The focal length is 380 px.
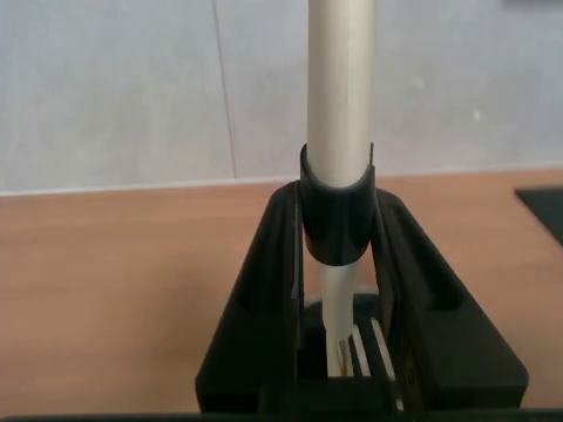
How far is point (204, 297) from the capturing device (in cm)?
50.8

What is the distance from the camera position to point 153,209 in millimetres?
648

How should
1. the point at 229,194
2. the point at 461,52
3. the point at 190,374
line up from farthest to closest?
1. the point at 229,194
2. the point at 461,52
3. the point at 190,374

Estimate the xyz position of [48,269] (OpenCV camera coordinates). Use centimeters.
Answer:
(-31.9, 8.0, 54.0)

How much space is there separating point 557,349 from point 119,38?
0.671 meters

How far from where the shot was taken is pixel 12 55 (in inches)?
22.87

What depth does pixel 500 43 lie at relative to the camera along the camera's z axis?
536 millimetres

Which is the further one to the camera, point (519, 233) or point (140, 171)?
point (140, 171)

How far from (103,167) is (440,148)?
1.956 ft

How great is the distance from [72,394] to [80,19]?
1.619 ft

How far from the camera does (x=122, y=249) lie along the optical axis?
57.3 centimetres

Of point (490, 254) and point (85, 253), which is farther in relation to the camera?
point (85, 253)

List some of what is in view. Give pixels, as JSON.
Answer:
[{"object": "cream-handled utensil", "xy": [343, 81]}]

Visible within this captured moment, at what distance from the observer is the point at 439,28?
51.9 centimetres

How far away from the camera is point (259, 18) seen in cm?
57.2

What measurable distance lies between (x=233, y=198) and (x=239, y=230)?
8.7cm

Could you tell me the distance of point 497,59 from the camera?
556 millimetres

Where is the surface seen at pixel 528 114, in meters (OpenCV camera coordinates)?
(0.408, -0.160, 0.596)
